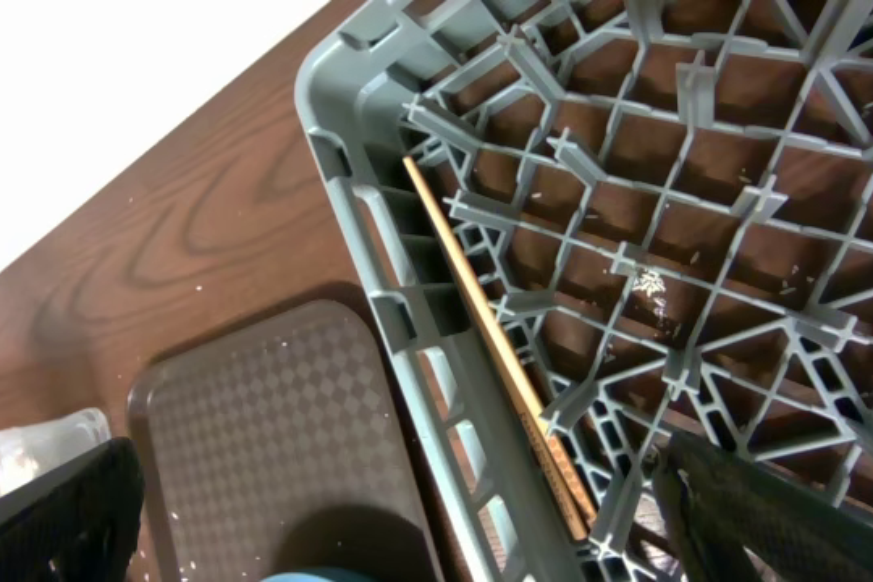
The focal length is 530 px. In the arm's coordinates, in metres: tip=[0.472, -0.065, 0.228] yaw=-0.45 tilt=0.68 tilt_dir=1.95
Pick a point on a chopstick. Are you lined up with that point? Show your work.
Chopstick: pixel (555, 463)
Where the gripper would land if lowered straight down: (600, 357)
Gap right in the image ≈ -0.022 m
Gap up in the image ≈ -0.061 m
Image right, in the arm's axes = (cos(yaw), sin(yaw)) = (cos(-0.45), sin(-0.45)) = (0.900, -0.435)
Image up, in the arm's axes = (-sin(yaw), cos(yaw)) = (0.435, 0.900)
Move = gap right * image right + gap up * image up = -0.022 * (0.900, -0.435) + (-0.061) * (0.435, 0.900) = (-0.046, -0.045) m
New position = tip + move = (0.472, -0.065) + (-0.046, -0.045) = (0.426, -0.110) m
Distance to move = sqrt((-0.046)^2 + (-0.045)^2) = 0.064 m
Lined up (within 0.02 m)? 0.064 >= 0.02, so no
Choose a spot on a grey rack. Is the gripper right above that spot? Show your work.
Grey rack: pixel (408, 54)
Where the gripper would land if lowered straight down: (600, 357)
Gap right in the image ≈ -0.095 m
Gap up in the image ≈ 0.169 m
Image right, in the arm's axes = (cos(yaw), sin(yaw)) = (cos(-0.45), sin(-0.45)) = (0.900, -0.435)
Image up, in the arm's axes = (-sin(yaw), cos(yaw)) = (0.435, 0.900)
Move = gap right * image right + gap up * image up = -0.095 * (0.900, -0.435) + 0.169 * (0.435, 0.900) = (-0.012, 0.193) m
New position = tip + move = (0.472, -0.065) + (-0.012, 0.193) = (0.460, 0.128) m
Distance to move = sqrt((-0.012)^2 + 0.193^2) = 0.193 m
Lined up (within 0.02 m)? 0.193 >= 0.02, so no
